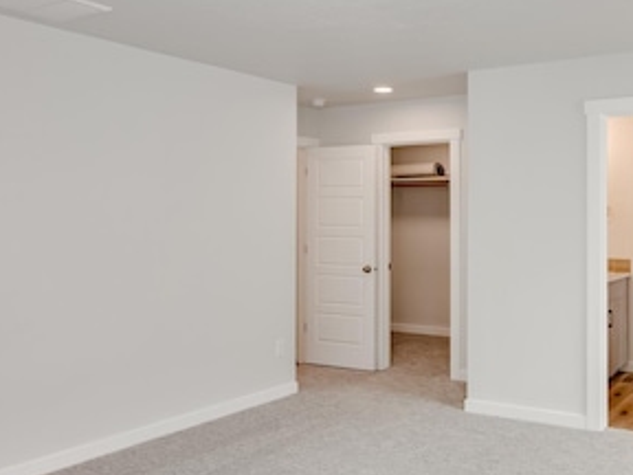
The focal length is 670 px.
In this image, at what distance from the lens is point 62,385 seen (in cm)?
425

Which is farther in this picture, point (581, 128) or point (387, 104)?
point (387, 104)

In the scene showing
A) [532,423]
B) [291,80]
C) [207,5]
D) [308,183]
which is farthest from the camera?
[308,183]

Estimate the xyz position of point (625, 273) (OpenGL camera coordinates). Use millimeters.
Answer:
(2735, -326, -5558)

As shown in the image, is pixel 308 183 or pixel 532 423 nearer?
pixel 532 423

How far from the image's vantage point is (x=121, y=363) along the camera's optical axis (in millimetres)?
4537

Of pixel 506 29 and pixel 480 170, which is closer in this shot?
pixel 506 29

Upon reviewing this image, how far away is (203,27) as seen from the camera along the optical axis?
13.1ft

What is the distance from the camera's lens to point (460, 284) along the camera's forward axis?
572 cm

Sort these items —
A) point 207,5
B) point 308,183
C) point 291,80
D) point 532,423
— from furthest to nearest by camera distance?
point 308,183, point 291,80, point 532,423, point 207,5

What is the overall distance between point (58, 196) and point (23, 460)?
4.74 feet

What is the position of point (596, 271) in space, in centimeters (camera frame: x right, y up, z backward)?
(182, -22, -411)

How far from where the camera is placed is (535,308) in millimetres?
4439

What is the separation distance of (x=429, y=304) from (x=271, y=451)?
14.0 ft

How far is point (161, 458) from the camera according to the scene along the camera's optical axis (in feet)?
13.9

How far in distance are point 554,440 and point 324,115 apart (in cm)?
394

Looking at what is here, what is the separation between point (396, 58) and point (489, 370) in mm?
2263

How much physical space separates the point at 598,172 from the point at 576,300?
0.86 meters

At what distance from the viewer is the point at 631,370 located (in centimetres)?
568

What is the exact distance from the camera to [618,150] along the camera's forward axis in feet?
18.9

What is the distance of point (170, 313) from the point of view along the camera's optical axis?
4790 mm

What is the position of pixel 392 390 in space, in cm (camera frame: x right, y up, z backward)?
(64, -125, -550)

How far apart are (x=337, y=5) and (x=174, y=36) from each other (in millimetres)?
1239
